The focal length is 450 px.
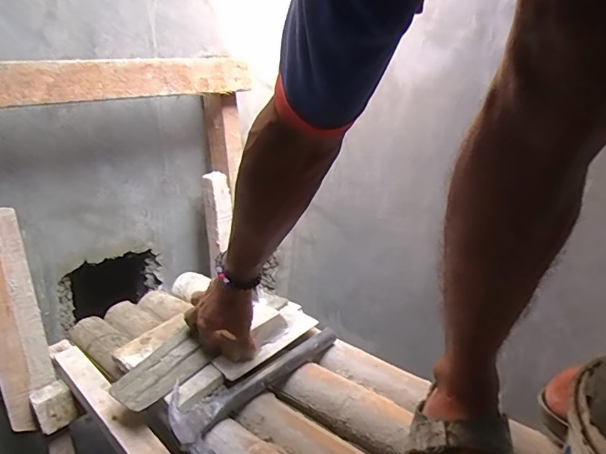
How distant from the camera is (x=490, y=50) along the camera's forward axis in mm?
756

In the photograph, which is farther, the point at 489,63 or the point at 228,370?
the point at 489,63

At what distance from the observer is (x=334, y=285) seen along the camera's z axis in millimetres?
1207

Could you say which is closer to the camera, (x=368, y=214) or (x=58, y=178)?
(x=58, y=178)

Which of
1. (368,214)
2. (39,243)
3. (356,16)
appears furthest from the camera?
(368,214)

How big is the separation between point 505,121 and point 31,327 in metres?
0.72

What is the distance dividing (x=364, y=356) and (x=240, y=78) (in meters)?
0.53

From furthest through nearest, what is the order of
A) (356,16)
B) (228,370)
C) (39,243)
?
(39,243) > (228,370) > (356,16)

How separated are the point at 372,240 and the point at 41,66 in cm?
74.5

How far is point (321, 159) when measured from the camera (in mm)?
403

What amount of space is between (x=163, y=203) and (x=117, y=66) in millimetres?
329

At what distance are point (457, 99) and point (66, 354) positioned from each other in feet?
2.66

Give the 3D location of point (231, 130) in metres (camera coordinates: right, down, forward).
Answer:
(-0.138, -0.187, 0.863)

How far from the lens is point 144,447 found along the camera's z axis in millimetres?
549

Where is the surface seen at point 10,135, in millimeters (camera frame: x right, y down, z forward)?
(-471, -147, 701)

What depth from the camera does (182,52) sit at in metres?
0.84

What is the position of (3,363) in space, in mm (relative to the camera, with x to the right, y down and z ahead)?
(-466, 213, 678)

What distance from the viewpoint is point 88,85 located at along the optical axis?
0.65 metres

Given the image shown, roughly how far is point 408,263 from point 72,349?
2.291ft

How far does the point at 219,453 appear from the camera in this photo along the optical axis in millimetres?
512

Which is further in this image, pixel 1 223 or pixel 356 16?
pixel 1 223

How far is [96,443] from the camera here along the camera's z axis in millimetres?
1080

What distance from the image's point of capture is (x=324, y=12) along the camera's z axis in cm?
27.6
